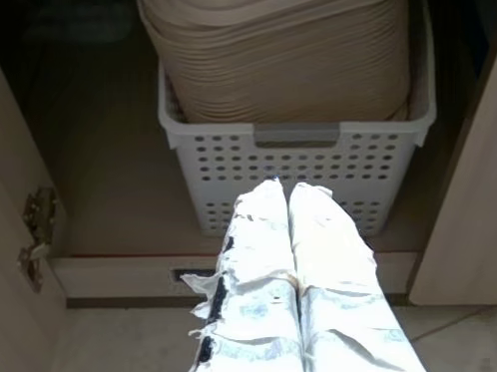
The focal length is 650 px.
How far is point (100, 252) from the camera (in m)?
0.748
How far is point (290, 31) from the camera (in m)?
0.539
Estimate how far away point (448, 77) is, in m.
0.691
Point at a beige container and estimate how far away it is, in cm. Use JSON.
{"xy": [273, 0], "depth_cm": 51.4}
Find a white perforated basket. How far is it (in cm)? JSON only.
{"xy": [348, 157], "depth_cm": 62.5}
